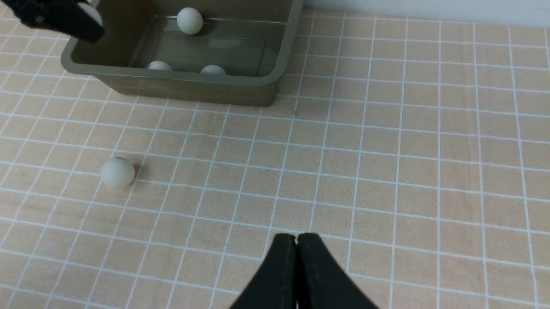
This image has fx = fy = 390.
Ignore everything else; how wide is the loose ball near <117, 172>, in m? 0.042 m.
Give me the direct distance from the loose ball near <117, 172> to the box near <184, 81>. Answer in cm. 14.4 cm.
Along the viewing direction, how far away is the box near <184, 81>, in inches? 18.8 in.
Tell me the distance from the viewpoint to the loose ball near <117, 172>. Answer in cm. 49.4 cm.
